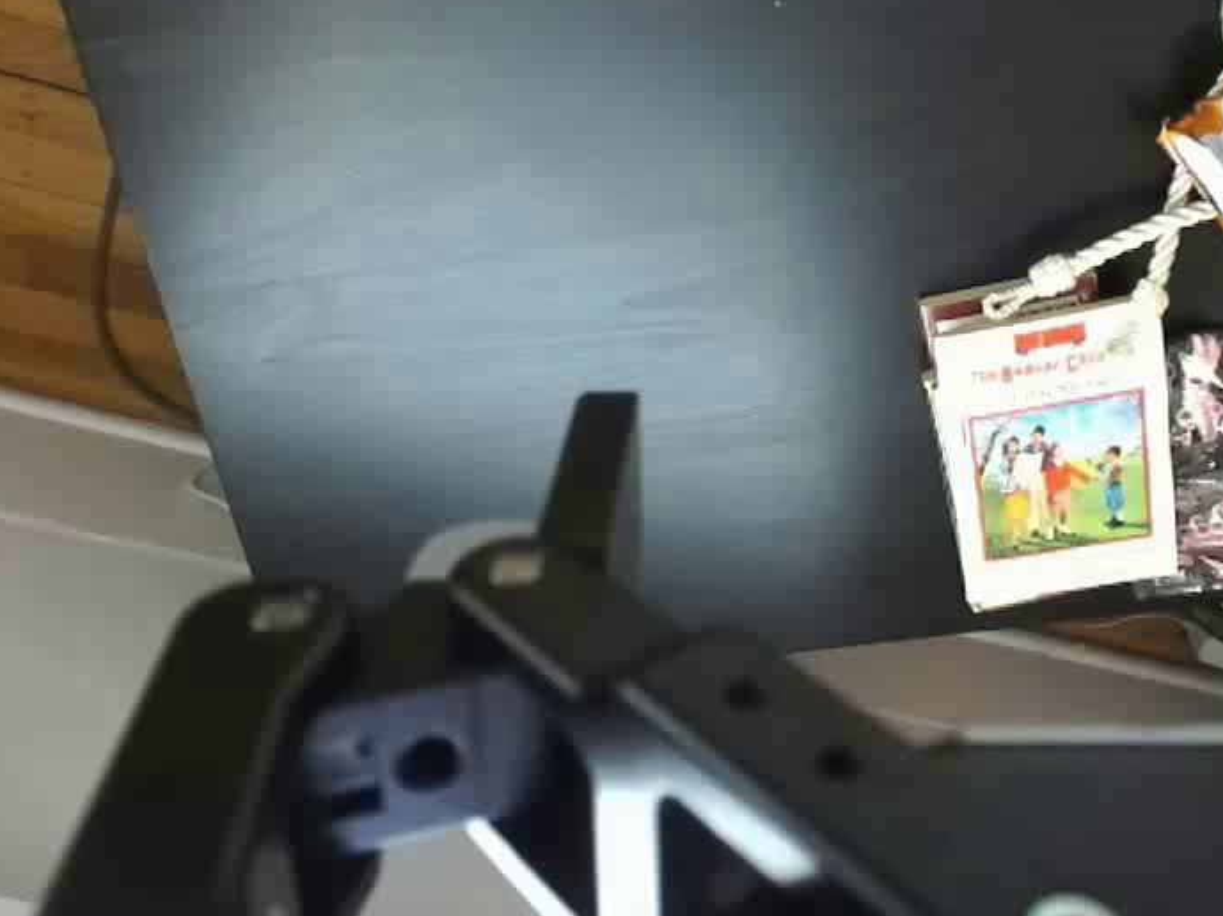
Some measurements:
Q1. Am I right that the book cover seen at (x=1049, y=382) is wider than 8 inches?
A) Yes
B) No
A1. B)

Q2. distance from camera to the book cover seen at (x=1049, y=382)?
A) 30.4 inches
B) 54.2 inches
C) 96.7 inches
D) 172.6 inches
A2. A)

